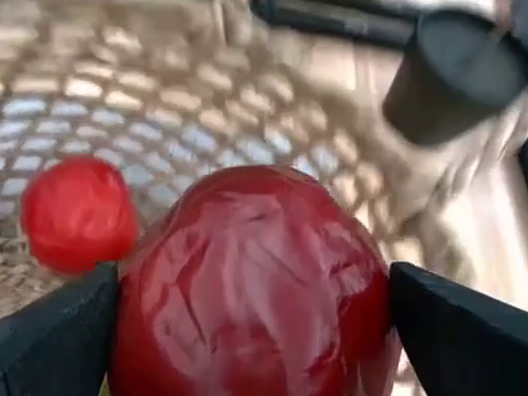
how far is the small red fruit in front of gripper along the direction its pointing -> Around 14.6cm
In image terms, is the small red fruit left of the end effector? -> Yep
